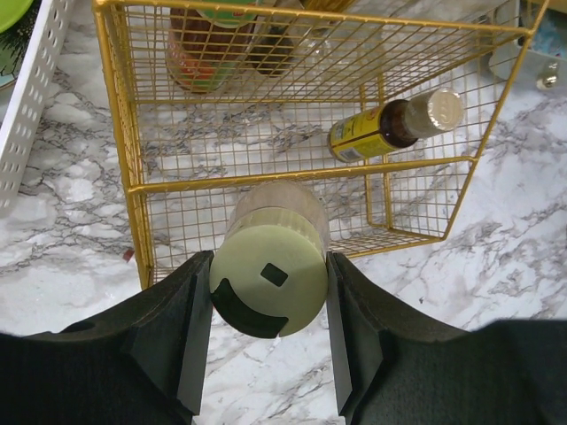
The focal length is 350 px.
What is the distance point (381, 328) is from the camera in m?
0.068

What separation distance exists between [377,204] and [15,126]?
359 mm

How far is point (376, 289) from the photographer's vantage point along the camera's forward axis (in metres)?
0.098

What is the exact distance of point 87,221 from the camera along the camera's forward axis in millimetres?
320

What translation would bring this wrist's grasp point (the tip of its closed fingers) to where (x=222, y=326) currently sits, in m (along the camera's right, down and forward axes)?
(-0.062, 0.099, 0.224)

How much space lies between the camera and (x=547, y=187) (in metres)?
0.529

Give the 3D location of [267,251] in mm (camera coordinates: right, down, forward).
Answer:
(-7, 13, 128)

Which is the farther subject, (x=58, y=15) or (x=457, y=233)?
(x=457, y=233)

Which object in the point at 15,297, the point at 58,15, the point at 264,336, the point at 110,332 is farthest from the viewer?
the point at 15,297

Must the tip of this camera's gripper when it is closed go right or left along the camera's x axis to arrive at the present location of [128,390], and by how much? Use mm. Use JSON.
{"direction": "left", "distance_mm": 23}

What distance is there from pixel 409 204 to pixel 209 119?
10.48 inches

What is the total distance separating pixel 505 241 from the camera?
1.662ft

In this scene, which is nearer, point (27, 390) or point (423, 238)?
point (27, 390)

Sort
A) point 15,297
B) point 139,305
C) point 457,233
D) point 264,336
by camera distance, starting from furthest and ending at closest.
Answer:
point 457,233, point 15,297, point 264,336, point 139,305

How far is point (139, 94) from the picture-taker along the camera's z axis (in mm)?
325

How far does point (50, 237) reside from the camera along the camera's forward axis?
12.26 inches

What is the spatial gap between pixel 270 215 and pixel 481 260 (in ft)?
1.520

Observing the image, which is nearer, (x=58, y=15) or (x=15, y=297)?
(x=58, y=15)

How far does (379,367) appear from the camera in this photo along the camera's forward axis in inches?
2.40

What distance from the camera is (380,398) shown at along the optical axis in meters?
0.066

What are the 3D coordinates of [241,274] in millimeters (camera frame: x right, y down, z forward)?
(-17, 22, 131)

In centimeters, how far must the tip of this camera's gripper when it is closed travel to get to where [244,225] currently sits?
2.6

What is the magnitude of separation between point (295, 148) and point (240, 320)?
27.8 centimetres

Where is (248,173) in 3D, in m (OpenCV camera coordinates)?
(-0.040, -0.045, 0.369)

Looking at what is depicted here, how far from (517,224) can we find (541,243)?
63 mm

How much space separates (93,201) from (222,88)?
0.162 meters

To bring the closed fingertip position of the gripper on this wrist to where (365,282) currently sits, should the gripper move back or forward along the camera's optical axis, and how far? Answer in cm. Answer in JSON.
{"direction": "back", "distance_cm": 4.5}
